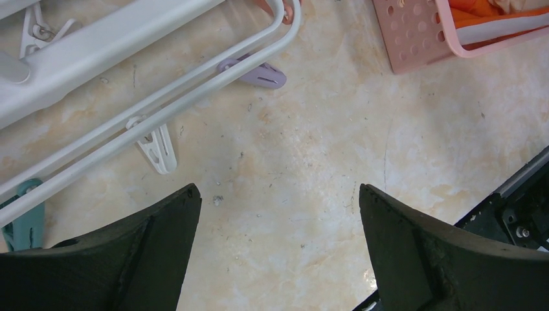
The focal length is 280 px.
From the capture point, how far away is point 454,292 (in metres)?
0.069

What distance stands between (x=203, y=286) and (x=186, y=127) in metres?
0.134

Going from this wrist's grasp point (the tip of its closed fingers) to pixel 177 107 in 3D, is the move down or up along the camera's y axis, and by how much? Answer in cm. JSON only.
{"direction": "up", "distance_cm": 4.8}

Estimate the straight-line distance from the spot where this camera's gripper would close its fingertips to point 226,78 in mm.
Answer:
82

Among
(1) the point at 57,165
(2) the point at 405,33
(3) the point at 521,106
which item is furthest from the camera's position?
(3) the point at 521,106

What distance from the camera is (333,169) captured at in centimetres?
27.0

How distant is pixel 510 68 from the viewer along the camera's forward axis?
339 millimetres

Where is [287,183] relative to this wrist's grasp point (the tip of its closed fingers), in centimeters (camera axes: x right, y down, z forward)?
(0.7, 0.6, 10.7)

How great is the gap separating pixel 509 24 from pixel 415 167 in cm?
16.6

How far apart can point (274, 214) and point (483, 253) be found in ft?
0.654

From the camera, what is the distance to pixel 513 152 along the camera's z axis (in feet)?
1.110

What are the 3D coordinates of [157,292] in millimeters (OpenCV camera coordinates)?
(-43, 48, 98)

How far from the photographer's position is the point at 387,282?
0.363 ft

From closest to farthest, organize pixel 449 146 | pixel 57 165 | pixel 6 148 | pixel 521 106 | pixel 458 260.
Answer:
pixel 458 260, pixel 57 165, pixel 6 148, pixel 449 146, pixel 521 106

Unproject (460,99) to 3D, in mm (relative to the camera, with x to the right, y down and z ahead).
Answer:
(207, -64, 317)

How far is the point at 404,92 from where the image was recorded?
11.62 inches

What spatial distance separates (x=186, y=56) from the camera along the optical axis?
23.4 centimetres

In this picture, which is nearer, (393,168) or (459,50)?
(459,50)

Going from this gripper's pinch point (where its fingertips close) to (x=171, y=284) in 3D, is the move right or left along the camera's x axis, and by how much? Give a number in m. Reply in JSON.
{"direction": "left", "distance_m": 0.043}

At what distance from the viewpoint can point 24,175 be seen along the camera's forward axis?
0.153m

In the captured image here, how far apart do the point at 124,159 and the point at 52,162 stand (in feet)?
0.200

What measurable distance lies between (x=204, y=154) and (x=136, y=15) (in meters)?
0.111

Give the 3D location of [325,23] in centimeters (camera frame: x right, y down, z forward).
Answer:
(4.6, -12.9, 27.1)

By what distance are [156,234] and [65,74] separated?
0.139 meters

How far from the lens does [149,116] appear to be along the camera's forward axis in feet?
0.580

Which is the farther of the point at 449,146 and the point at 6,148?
the point at 449,146
